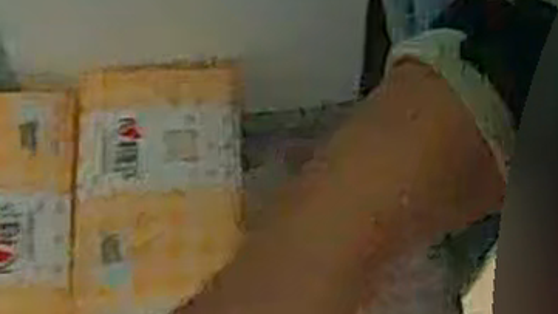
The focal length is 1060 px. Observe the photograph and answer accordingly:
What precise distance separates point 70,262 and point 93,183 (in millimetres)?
50

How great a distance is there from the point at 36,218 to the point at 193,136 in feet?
0.35

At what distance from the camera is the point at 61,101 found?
677 mm

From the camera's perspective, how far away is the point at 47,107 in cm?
67.4

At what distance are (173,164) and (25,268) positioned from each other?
0.11 meters

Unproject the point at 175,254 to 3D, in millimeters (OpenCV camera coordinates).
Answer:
(-62, 58, 639)

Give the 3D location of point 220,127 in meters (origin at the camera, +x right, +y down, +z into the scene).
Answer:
(-0.037, -0.018, 0.675)

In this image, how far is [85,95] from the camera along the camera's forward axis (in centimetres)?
68.2

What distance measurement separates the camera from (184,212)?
0.65 m

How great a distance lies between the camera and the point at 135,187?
65.3 centimetres

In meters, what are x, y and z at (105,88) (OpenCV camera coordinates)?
(-0.109, -0.043, 0.686)

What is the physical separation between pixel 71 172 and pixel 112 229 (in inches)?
1.75

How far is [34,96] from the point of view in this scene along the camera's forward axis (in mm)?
677

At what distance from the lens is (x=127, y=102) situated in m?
0.68

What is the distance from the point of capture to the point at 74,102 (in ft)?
2.23

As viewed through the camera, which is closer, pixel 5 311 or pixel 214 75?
pixel 5 311

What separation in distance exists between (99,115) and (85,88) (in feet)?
0.08

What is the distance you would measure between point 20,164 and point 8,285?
75 millimetres

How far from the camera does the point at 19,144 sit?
662mm
